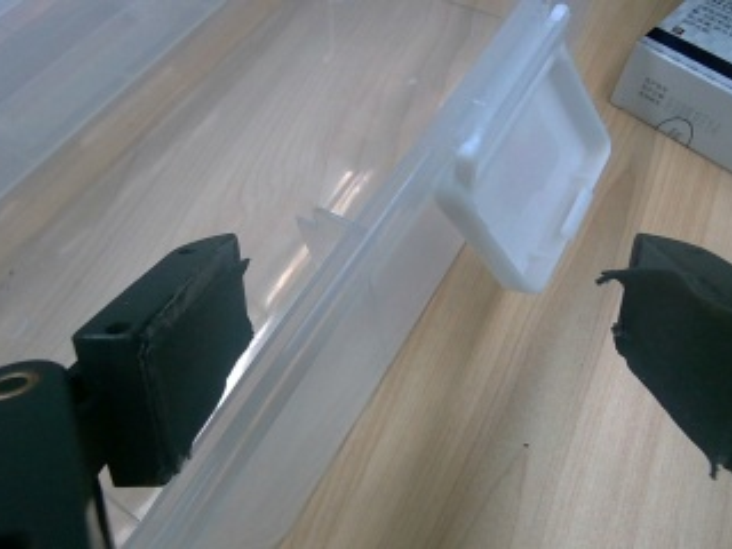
- what is distance between the point at (291,163) and the white latch near (529,191)
[mm]
- The distance is about 134 mm.
- What is the depth value of the white latch near (529,191), in mm?
- It's 152 mm away.
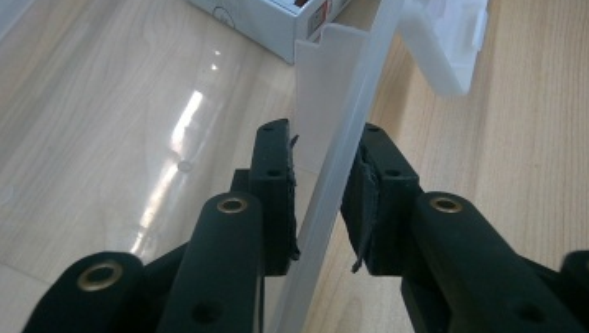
- what is distance between the point at (288,259) and the point at (550,9)
[mm]
- The distance is about 241 mm.
- What is the depth value of the point at (288,259), in mm?
- It's 85 mm away.
